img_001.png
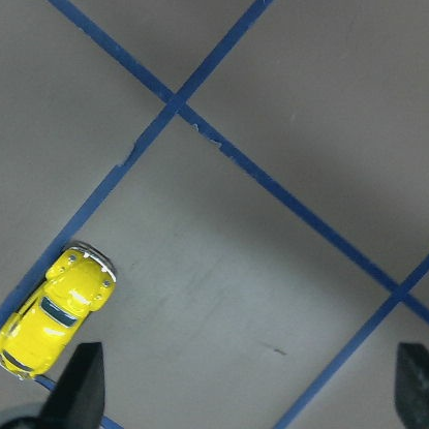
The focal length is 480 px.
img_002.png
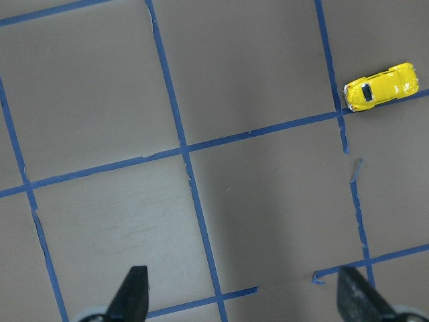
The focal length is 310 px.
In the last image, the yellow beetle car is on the right.
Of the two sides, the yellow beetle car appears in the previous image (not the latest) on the left.
